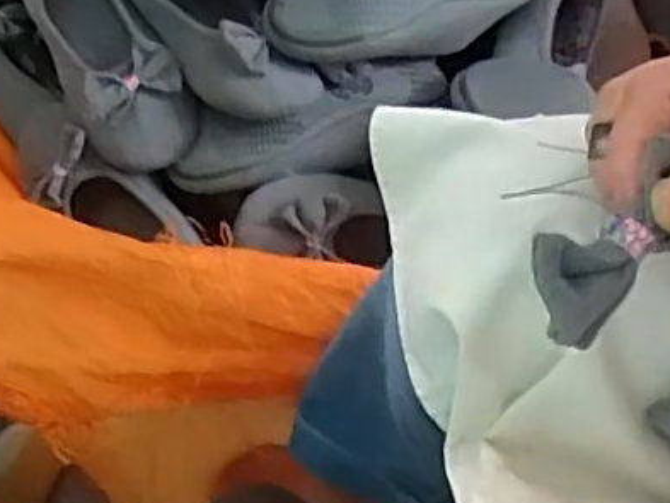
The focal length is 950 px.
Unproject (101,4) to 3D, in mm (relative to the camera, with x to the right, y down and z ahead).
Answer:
(-191, -202, 764)

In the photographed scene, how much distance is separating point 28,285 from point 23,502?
0.589ft

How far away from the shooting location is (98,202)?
762 millimetres

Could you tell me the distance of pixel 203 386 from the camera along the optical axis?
0.63 m

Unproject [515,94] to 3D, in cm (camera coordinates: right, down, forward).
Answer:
(13.8, -12.2, 77.9)

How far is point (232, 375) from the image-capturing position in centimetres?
63.0

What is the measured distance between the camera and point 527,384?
1.307ft

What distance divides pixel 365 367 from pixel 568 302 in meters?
0.28

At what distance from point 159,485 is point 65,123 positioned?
0.30 m

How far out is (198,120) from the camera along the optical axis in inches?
29.47

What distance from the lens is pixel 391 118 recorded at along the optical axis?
434mm

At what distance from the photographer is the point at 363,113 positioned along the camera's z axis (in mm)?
786

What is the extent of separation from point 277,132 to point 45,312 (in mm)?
243

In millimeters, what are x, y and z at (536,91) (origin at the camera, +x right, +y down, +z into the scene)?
(154, -125, 782)

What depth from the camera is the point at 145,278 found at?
619mm

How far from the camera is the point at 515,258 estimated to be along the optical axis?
37.9 centimetres

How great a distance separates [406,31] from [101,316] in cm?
33.4

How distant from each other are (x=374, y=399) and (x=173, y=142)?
0.916 feet
